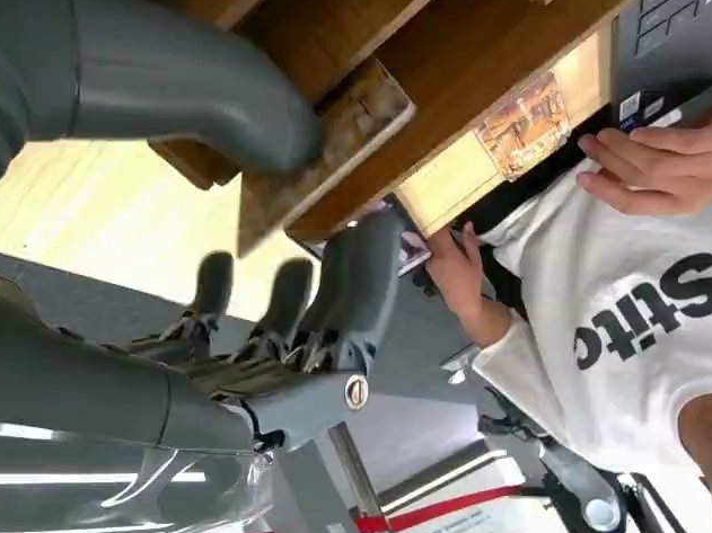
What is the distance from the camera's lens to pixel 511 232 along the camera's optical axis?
0.914m

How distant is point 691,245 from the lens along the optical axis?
708 mm

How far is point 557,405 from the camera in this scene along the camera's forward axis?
33.65 inches

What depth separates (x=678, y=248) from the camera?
0.719 meters

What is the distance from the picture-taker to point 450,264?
0.816m

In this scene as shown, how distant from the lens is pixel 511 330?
91.4cm

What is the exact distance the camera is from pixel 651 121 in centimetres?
44.0

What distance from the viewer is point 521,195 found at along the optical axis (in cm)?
88.2

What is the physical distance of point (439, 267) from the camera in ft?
2.701

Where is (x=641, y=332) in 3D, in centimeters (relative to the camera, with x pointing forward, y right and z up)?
(74.8, 42.1, -9.9)
